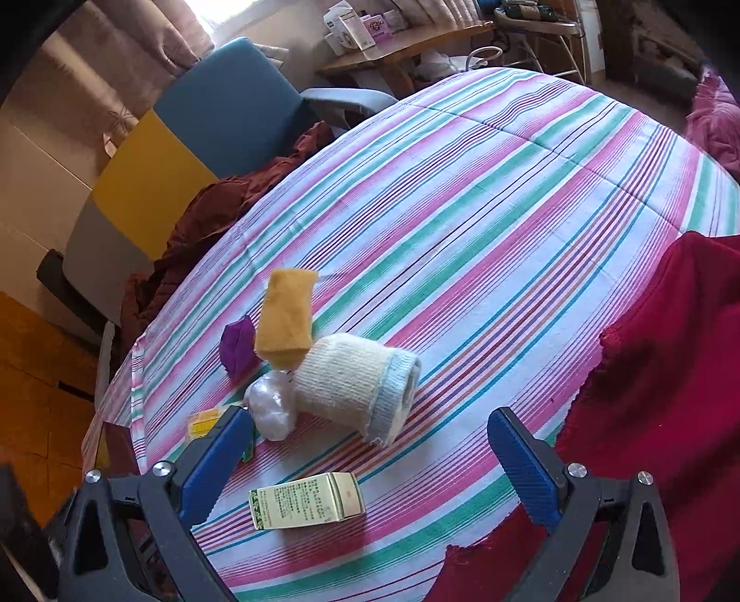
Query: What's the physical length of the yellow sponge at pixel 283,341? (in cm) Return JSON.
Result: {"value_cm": 6.9}
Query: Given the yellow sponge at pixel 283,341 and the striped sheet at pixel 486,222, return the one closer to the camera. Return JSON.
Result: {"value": "yellow sponge"}
